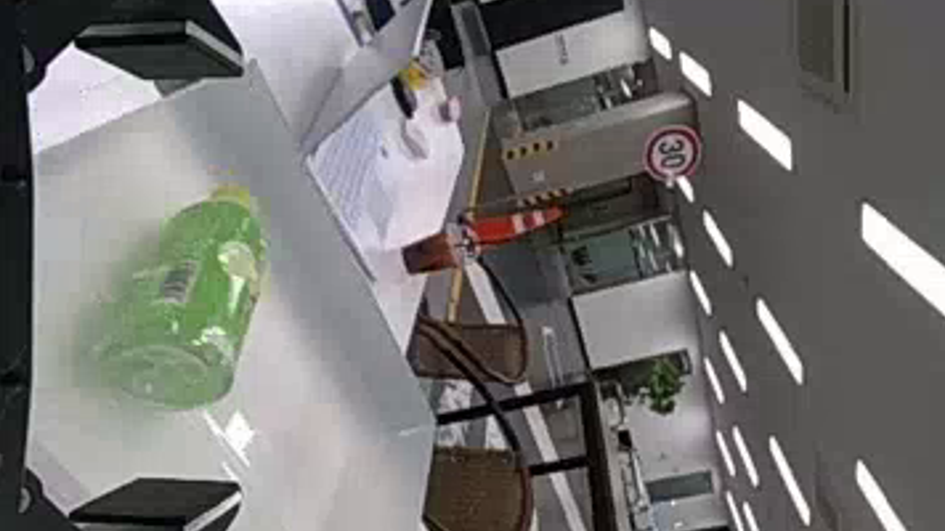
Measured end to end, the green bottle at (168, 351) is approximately 137 mm.
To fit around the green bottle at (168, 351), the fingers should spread 60 mm.
